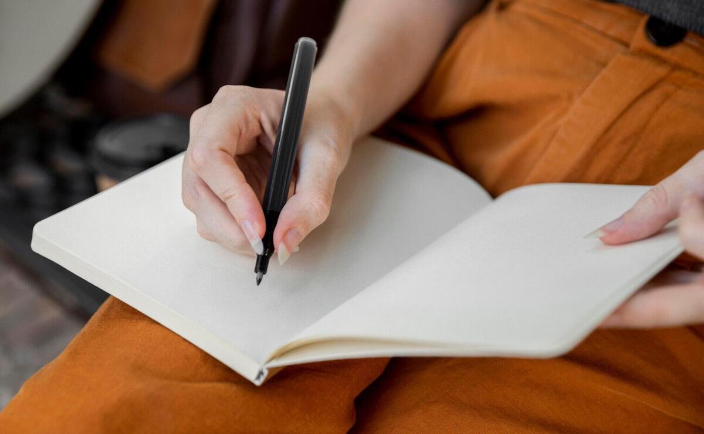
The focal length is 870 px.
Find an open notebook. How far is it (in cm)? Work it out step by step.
Location: (366, 266)
Opposite edges: (36, 251), (662, 266)
Size in the image = sqrt((662 - 36)^2 + (266 - 251)^2) = 626 px
Real size: about 28.8 cm
Depth = focal length * real size / size in the image = 870 * 28.8 / 626 = 40.0 cm
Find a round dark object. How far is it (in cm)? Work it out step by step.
Location: (138, 144)
Opposite edges: (92, 160), (188, 126)
Size in the image = sqrt((188 - 92)^2 + (160 - 126)^2) = 102 px
Real size: about 8.1 cm
Depth = focal length * real size / size in the image = 870 * 8.1 / 102 = 69.1 cm
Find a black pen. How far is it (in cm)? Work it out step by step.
Location: (286, 145)
Opposite edges: (258, 282), (307, 38)
Size in the image = sqrt((307 - 258)^2 + (282 - 38)^2) = 249 px
Real size: about 12.0 cm
Depth = focal length * real size / size in the image = 870 * 12.0 / 249 = 41.9 cm
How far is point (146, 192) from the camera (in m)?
0.456
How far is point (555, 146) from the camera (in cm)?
48.7
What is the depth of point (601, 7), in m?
0.504
